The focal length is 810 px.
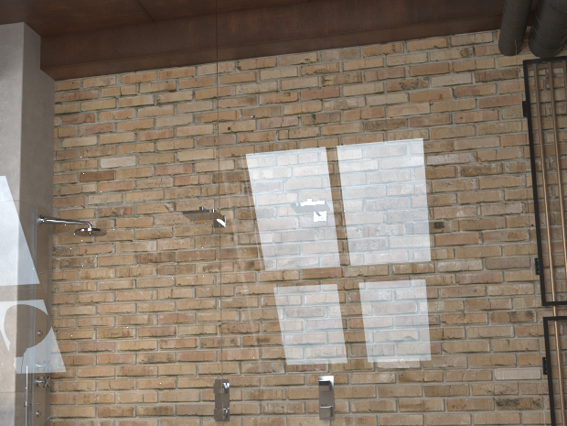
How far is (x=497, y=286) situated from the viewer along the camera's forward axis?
3.56 m

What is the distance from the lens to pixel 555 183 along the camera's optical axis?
456 cm

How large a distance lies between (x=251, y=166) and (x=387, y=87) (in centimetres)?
74

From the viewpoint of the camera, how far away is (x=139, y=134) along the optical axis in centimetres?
406

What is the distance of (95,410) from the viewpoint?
3.80 m

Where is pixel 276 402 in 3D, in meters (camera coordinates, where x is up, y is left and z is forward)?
(-0.86, 0.03, 3.64)

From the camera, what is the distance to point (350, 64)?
391cm

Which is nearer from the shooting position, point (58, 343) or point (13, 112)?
point (58, 343)

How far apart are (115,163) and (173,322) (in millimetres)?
856

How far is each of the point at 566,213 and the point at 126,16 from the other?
8.48ft

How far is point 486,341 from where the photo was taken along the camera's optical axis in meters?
3.52

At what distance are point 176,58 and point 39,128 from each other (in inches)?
31.5

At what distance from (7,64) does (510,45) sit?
254cm

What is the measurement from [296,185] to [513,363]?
1.26 m

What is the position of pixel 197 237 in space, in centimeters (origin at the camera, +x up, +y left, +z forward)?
(-12, 41, 388)

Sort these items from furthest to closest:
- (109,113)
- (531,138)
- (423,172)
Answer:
1. (531,138)
2. (109,113)
3. (423,172)

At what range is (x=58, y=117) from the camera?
4.16 meters

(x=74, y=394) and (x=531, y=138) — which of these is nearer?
(x=74, y=394)

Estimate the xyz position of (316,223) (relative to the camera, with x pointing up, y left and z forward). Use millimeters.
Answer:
(-48, -155, 3780)

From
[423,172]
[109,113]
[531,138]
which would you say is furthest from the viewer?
[531,138]

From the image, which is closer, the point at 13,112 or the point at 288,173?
the point at 288,173

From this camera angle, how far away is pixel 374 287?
3665mm

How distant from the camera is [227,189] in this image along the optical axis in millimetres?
3901
